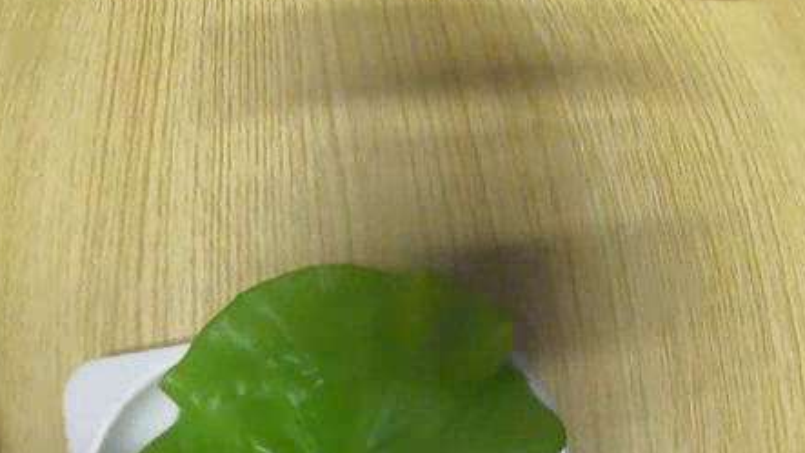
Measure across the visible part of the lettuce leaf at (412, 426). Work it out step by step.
True size ≈ 10.7 cm
Opposite edges: (177, 420), (564, 431)
Size in the image = √((564 - 177)² + (431 - 420)²) = 387 px
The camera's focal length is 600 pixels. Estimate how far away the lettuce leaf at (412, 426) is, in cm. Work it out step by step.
Depth = focal length · true size / size in the image = 600 · 10.7 / 387 = 16.6 cm
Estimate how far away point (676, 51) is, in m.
0.193
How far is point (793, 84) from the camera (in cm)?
18.5
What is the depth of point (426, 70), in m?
0.200
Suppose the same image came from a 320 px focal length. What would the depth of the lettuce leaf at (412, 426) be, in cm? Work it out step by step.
Depth = focal length · true size / size in the image = 320 · 10.7 / 387 = 8.8 cm
